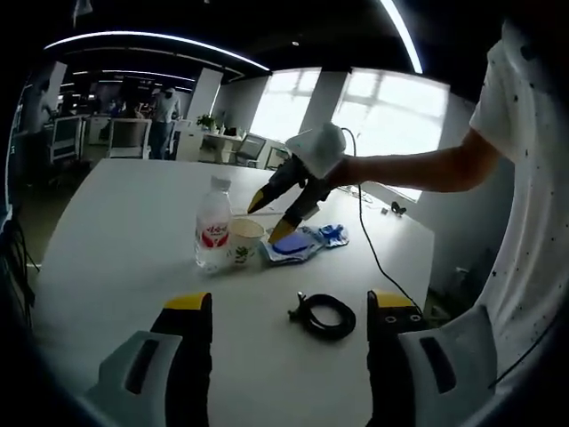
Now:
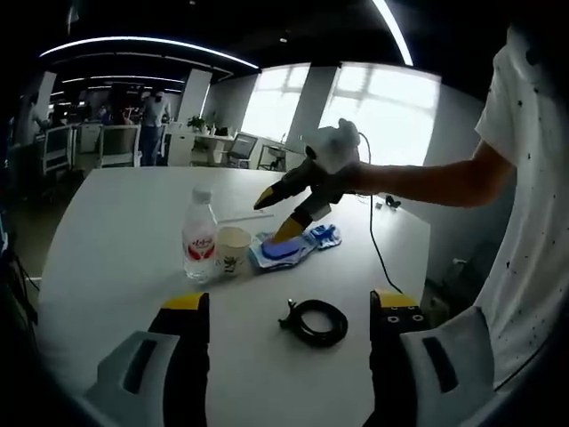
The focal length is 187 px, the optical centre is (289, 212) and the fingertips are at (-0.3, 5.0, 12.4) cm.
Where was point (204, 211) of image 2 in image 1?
[221, 198]
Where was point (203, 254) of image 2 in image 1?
[216, 242]
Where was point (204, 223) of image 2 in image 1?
[219, 211]
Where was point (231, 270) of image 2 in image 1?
[242, 261]
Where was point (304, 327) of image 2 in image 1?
[314, 320]
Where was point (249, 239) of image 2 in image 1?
[262, 232]
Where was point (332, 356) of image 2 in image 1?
[341, 349]
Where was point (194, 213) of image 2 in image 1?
[210, 201]
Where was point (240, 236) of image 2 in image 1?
[253, 227]
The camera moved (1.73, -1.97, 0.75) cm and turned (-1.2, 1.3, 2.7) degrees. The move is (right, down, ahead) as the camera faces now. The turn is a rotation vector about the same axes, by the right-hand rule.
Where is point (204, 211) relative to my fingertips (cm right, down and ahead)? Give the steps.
In image 1: (221, 198)
Lens distortion: small
Corrected for the turn = (221, 198) rotated by (1.2, -1.3, -2.7) degrees = (215, 197)
Disparity in y = 197 - 211 = -14 px
Pixels from centre = 197 - 212 = -15 px
Depth = (focal length * move down - pixels from centre * move ahead) / disparity = (187 * (-1.97) - (-15) * 0.75) / (-14) = (-368.39 - (-11.25)) / (-14) = -357.14 / (-14) = 25.5 cm
Right of the camera: about -12.6 cm
Down from the camera: about -0.1 cm
Offset = (right, down, depth) - fingertips = (-12.6, -0.1, 25.5) - (-0.3, 5.0, 12.4) = (-12.3, -5.1, 13.1) cm
Between the fingers? no
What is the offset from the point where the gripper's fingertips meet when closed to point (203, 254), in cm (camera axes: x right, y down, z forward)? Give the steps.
In image 1: (216, 242)
Lens distortion: too large to triangulate
Depth by eye: about 26.9 cm
Right of the camera: about -13.7 cm
Down from the camera: about 6.8 cm
Offset = (right, down, depth) - fingertips = (-13.7, 6.8, 26.9) - (-0.3, 5.0, 12.4) = (-13.4, 1.8, 14.5) cm
Between the fingers? no
